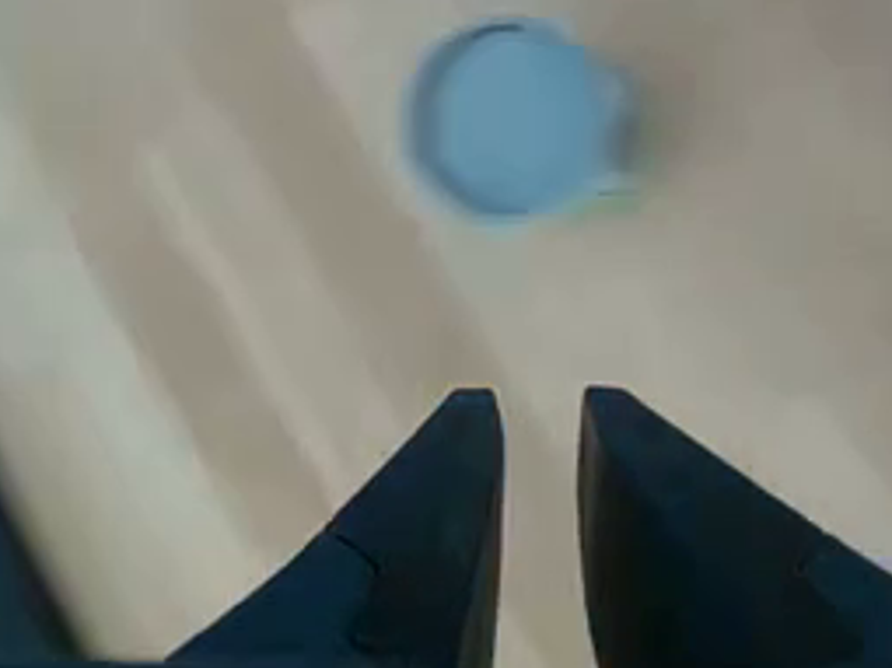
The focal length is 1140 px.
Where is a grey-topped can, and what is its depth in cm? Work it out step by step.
Location: (515, 120)
Edges: (521, 19), (521, 218)
Span in the image = 218 - 19 = 199 px
Actual span ≈ 6.5 cm
Depth = focal length · actual span / span in the image = 1140 · 6.5 / 199 = 37.2 cm
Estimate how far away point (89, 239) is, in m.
0.512
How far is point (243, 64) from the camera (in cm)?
48.1
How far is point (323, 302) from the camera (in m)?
0.469
